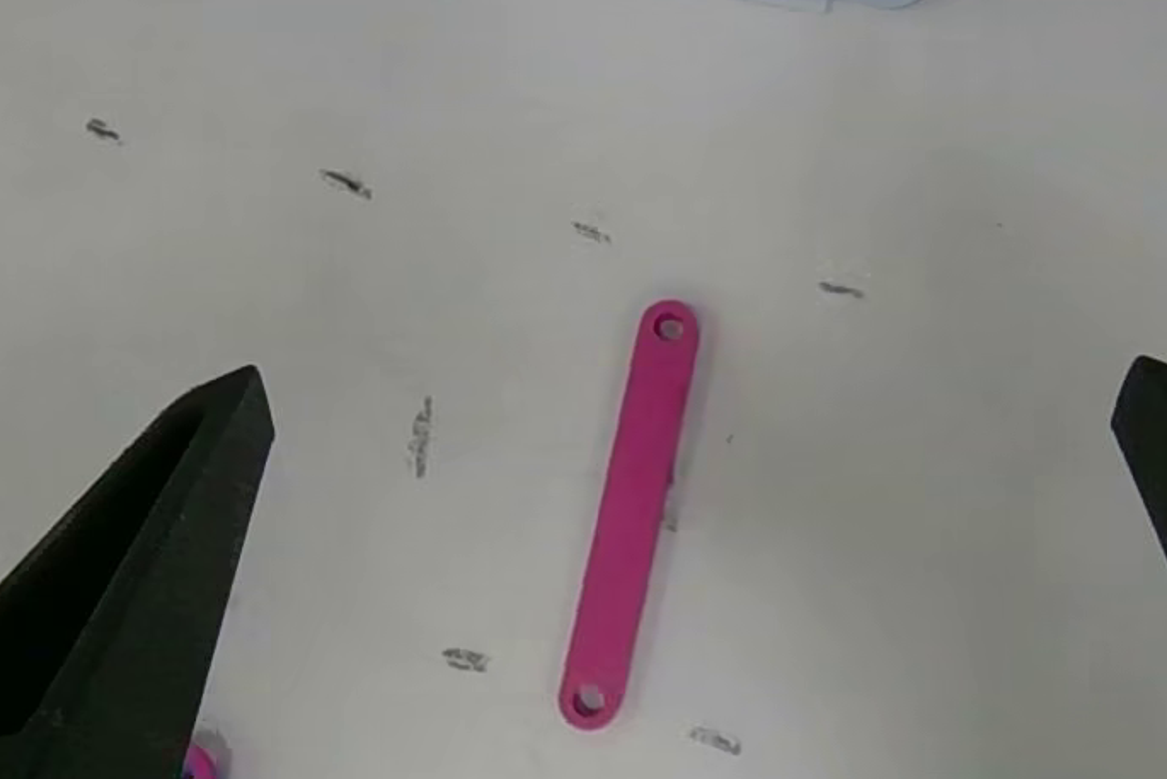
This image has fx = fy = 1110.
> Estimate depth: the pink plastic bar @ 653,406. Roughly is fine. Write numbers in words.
thirty-three centimetres
